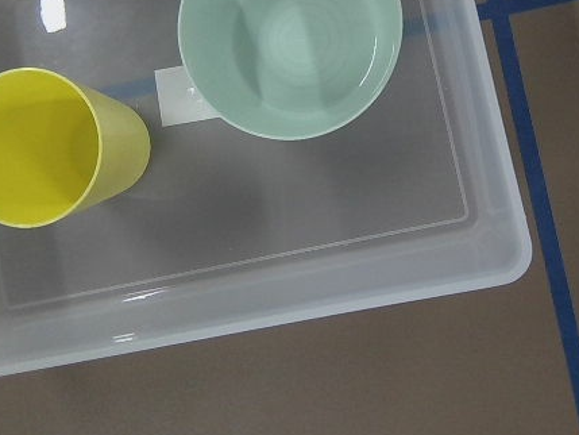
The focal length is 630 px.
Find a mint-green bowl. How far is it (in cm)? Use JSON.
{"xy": [289, 24], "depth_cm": 37.3}
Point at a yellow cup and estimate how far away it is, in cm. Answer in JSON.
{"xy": [46, 146], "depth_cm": 35.6}
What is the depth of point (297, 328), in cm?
36.7
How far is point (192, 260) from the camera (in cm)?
37.5
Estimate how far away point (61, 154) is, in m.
0.366
